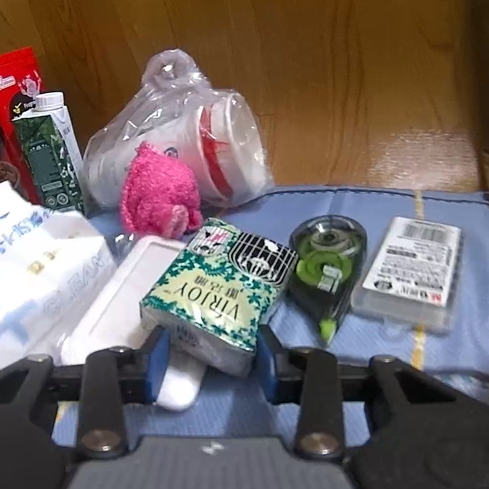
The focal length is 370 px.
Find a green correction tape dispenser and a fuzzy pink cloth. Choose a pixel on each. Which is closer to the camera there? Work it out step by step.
Green correction tape dispenser: pixel (326, 265), depth ≈ 19.2 cm
Fuzzy pink cloth: pixel (159, 195), depth ≈ 24.5 cm
Compare the depths: 19.2 < 24.5
Closer to the camera: green correction tape dispenser
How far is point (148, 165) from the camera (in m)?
0.256
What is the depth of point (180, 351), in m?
0.166
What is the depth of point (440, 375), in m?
0.129
